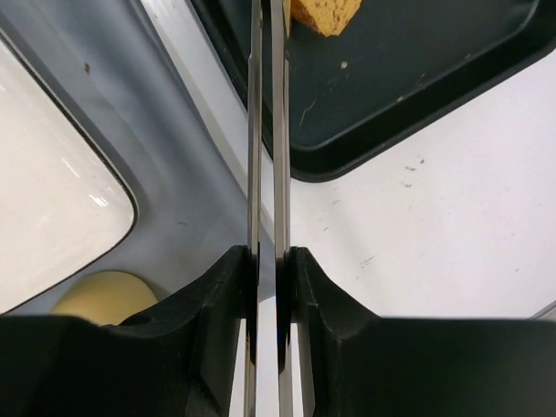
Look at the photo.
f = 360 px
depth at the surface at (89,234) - 198 millimeters.
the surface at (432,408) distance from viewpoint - 29 millimeters.
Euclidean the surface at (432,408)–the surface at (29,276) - 226 millimeters.
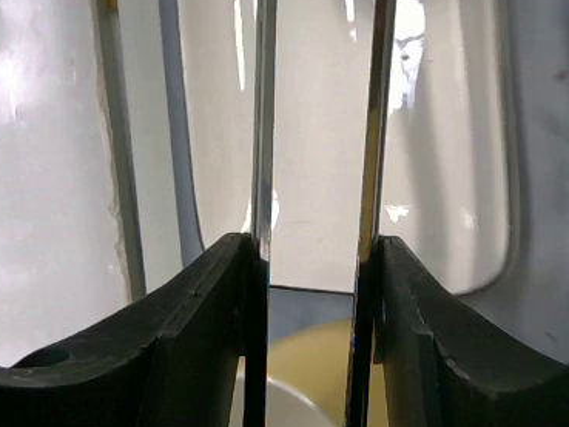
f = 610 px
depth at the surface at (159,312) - 98 millimeters.
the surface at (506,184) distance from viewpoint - 218 millimeters.
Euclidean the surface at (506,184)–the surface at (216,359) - 145 millimeters.
